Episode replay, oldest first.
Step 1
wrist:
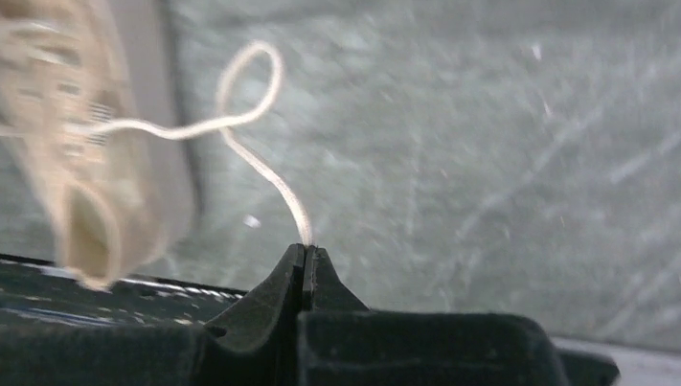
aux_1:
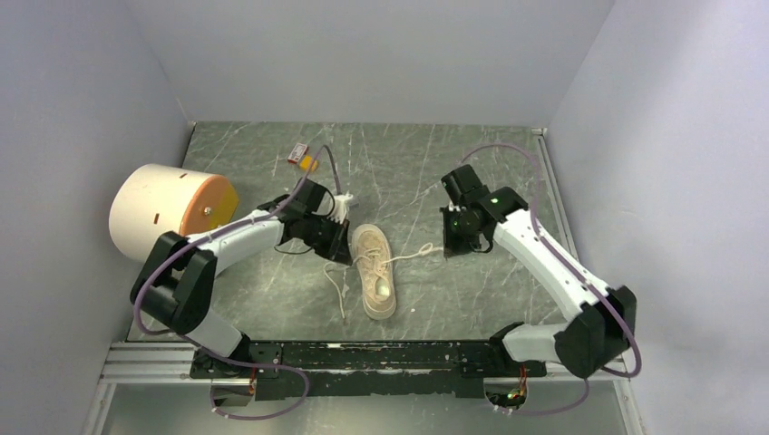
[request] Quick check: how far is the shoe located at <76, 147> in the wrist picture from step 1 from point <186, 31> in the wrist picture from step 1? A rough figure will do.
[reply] Approx. 4 inches
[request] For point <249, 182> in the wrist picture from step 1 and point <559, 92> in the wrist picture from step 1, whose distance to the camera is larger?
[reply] Point <249, 182> in the wrist picture from step 1
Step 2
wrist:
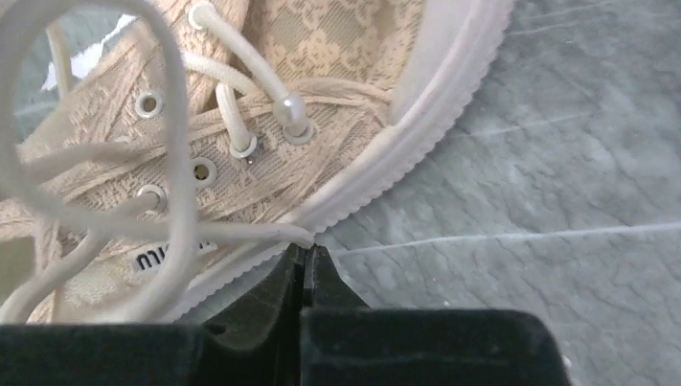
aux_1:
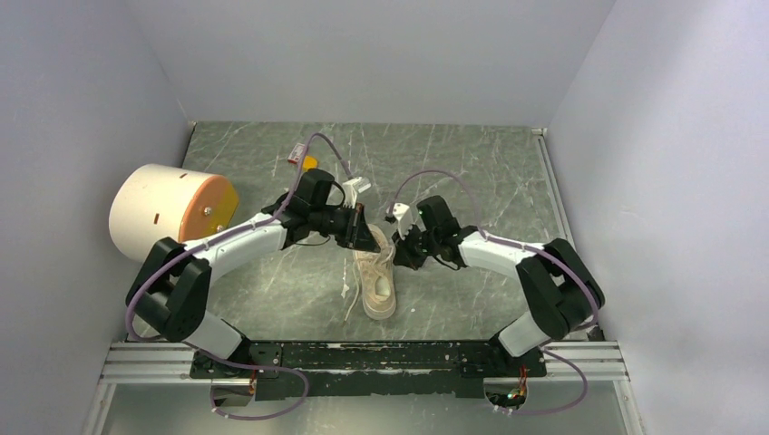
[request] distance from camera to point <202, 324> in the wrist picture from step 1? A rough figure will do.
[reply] Approx. 15 inches
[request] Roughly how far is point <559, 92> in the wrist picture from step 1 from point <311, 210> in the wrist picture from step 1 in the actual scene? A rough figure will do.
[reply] Approx. 7 inches
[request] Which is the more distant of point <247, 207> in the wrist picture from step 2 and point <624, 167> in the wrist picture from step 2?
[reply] Point <624, 167> in the wrist picture from step 2
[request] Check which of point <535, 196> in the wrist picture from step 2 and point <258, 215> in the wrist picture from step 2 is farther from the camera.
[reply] Point <535, 196> in the wrist picture from step 2
